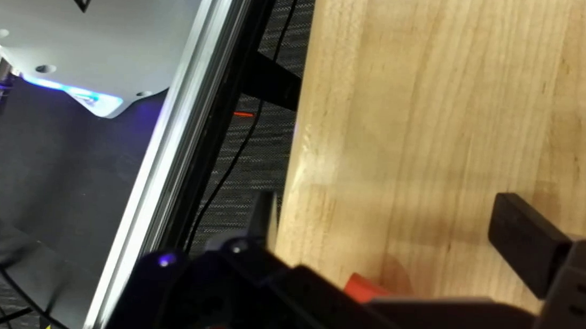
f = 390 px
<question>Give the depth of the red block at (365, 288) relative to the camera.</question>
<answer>The camera is 136 mm from the red block at (365, 288).</answer>
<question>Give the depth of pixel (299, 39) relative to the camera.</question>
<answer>The camera is 1282 mm from pixel (299, 39).</answer>
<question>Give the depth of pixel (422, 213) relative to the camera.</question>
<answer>The camera is 168 mm from pixel (422, 213).</answer>
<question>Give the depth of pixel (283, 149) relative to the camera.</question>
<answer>The camera is 1310 mm from pixel (283, 149).</answer>
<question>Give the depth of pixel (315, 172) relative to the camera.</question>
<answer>The camera is 184 mm from pixel (315, 172).</answer>
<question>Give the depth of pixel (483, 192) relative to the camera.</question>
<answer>The camera is 159 mm from pixel (483, 192).</answer>
